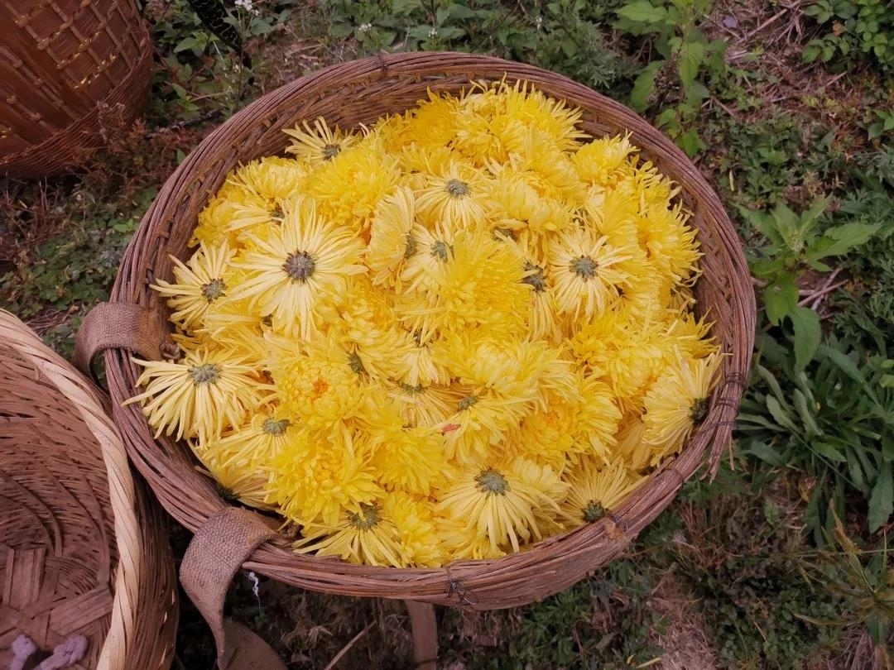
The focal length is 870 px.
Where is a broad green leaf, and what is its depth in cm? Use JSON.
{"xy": [845, 238], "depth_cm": 78.1}
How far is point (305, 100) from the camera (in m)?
0.72
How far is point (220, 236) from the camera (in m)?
0.66
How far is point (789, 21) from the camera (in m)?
1.01
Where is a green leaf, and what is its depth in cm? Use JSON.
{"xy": [805, 335], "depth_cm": 80.4}
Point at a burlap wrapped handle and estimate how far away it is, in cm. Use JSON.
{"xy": [120, 334], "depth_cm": 61.4}
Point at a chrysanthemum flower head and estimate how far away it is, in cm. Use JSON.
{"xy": [297, 268], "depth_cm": 57.9}
